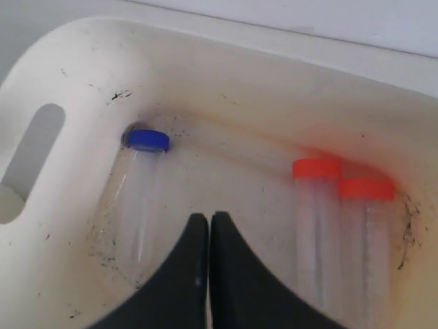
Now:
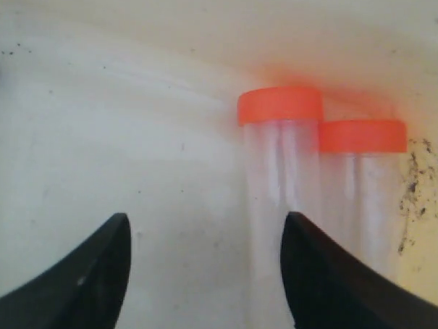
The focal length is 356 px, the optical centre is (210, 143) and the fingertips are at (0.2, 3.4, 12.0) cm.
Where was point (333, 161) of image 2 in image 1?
[348, 201]
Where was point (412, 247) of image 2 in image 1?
[407, 264]
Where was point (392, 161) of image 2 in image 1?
[386, 206]
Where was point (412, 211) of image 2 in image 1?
[409, 241]
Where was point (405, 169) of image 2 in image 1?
[403, 212]
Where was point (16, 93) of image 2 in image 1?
[180, 155]
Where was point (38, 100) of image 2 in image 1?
[190, 159]
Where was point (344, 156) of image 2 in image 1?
[354, 200]
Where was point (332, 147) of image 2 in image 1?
[346, 194]
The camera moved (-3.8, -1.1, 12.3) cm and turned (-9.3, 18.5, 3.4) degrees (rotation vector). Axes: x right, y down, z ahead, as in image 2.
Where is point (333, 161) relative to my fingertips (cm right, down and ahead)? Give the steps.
Match in image 1: (348, 201)
Lens distortion: small
With the camera's turn undone = (348, 201) rotated by (9.3, -18.5, -3.4) degrees = (227, 136)
Disparity in x = 227 − 333 = -106 px
Pixels from centre = 227 − 210 = 17 px
Depth = (focal length × move right − pixels from centre × move ahead) ÷ disparity = (356 × (-3.8) − 17 × 12.3) ÷ (-106) = (-1352.8 − 209.1) ÷ (-106) = -1561.9 ÷ (-106) = 14.7 cm
Right of the camera = (x − centre x) × depth ÷ focal length = (333 − 210) × 14.7 ÷ 356 = 5.1 cm
Down from the camera = (y − centre y) × depth ÷ focal length = (161 − 143) × 14.7 ÷ 356 = 0.7 cm
From the fingertips = (right, down, depth) − fingertips = (5.1, 0.7, 14.7) − (0.2, 3.4, 12.0) = (4.9, -2.7, 2.7) cm
Between the fingers? no
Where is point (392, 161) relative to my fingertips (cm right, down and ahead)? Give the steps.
Match in image 1: (386, 206)
Lens distortion: small
With the camera's turn undone = (386, 206) rotated by (9.3, -18.5, -3.4) degrees = (259, 138)
Disparity in x = 259 − 392 = -133 px
Pixels from centre = 259 − 210 = 49 px
Depth = (focal length × move right − pixels from centre × move ahead) ÷ disparity = (356 × (-3.8) − 49 × 12.3) ÷ (-133) = (-1352.8 − 602.7) ÷ (-133) = -1955.5 ÷ (-133) = 14.7 cm
Right of the camera = (x − centre x) × depth ÷ focal length = (392 − 210) × 14.7 ÷ 356 = 7.5 cm
Down from the camera = (y − centre y) × depth ÷ focal length = (161 − 143) × 14.7 ÷ 356 = 0.7 cm
From the fingertips = (right, down, depth) − fingertips = (7.5, 0.7, 14.7) − (0.2, 3.4, 12.0) = (7.3, -2.7, 2.7) cm
Between the fingers? no
